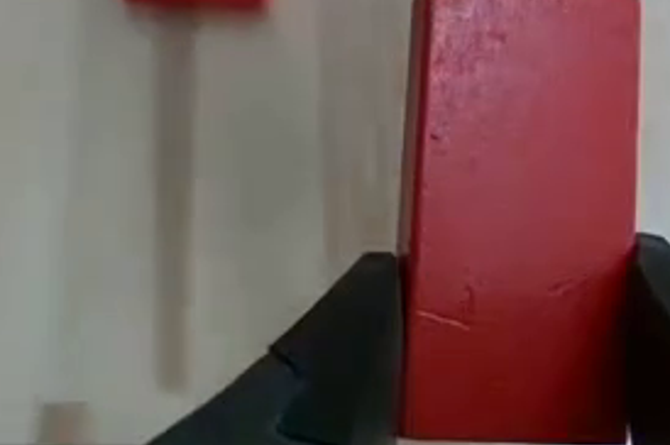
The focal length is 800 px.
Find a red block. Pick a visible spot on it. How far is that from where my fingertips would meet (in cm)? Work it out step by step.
Where the fingertips would meet: at (480, 291), depth ~ 10.9 cm
Red block: at (524, 86), depth ~ 10.6 cm
Forward = object depth - fingertip depth = 10.6 - 10.9 = -0.3 cm
Right of the fingertips ~ 0.6 cm
Down from the fingertips ~ -2.8 cm
Distance = sqrt(forward**2 + right**2 + down**2) = sqrt((-0.3)**2 + 0.6**2 + (-2.8)**2) = 2.9 cm
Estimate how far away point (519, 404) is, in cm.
9.8
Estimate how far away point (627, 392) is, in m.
0.08
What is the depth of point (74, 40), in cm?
28.9
